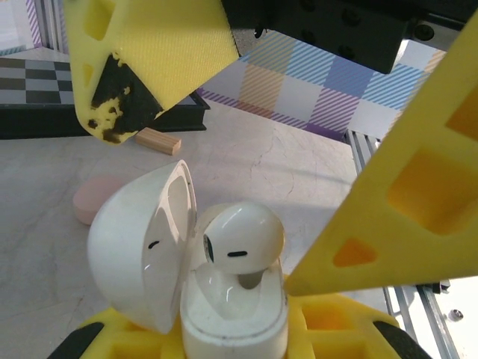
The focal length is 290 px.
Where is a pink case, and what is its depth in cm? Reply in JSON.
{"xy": [93, 198], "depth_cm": 29.7}
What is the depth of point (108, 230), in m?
0.054
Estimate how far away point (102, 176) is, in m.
0.325
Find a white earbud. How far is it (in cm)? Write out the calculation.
Pixel: (243, 239)
Edge pixels: (217, 267), (271, 212)
Apparent size = √((271 - 217)² + (267 - 212)²) = 77 px
True size ≈ 1.7 cm
Distance from the camera = focal length · true size / apparent size = 290 · 1.7 / 77 = 6.4 cm
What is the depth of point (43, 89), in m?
0.411
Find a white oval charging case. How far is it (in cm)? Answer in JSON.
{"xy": [231, 322], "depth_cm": 4.8}
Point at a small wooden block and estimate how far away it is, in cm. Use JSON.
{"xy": [158, 140], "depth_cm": 42.6}
